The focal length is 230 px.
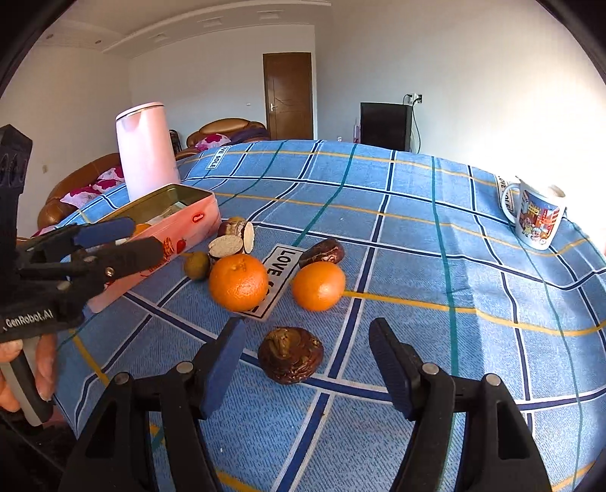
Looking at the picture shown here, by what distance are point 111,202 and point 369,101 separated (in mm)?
2403

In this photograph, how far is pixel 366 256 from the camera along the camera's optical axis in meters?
0.221

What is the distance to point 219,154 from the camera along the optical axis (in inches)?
19.27

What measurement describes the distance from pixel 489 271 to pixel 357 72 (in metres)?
2.795

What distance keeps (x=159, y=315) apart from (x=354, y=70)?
2973 mm

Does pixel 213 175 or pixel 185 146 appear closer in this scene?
pixel 213 175

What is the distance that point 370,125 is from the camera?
5.642 feet

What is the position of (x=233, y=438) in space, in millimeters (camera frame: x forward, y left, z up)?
(96, 40, -98)

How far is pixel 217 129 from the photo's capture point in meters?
3.150

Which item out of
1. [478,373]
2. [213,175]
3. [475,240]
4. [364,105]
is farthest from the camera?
[364,105]

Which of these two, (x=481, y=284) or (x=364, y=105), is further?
(x=364, y=105)

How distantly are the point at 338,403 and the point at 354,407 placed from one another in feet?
0.033

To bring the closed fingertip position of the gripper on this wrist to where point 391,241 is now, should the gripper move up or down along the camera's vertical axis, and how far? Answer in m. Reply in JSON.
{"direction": "up", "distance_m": 0.058}

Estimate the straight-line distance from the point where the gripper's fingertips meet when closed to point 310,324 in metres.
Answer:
0.035

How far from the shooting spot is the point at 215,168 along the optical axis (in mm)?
472

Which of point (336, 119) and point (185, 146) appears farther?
point (185, 146)

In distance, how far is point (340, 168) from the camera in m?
0.392

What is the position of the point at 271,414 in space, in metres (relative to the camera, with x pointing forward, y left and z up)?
(0.109, 0.019, -0.086)

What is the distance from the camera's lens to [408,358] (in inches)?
2.95

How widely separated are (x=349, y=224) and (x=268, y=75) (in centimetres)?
445.9

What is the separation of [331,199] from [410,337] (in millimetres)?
242

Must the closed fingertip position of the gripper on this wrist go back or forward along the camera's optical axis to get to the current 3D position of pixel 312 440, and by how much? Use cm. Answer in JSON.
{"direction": "back", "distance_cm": 3.3}

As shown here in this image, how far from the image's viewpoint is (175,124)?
322.0cm

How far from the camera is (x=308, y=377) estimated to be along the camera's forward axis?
0.122 metres

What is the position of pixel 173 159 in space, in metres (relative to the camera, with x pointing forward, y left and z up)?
(0.432, 0.303, 0.231)

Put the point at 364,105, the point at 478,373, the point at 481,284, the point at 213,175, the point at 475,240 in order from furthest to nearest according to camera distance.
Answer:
the point at 364,105 → the point at 213,175 → the point at 475,240 → the point at 481,284 → the point at 478,373

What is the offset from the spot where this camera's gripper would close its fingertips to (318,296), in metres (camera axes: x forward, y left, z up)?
(0.027, -0.007, 0.012)
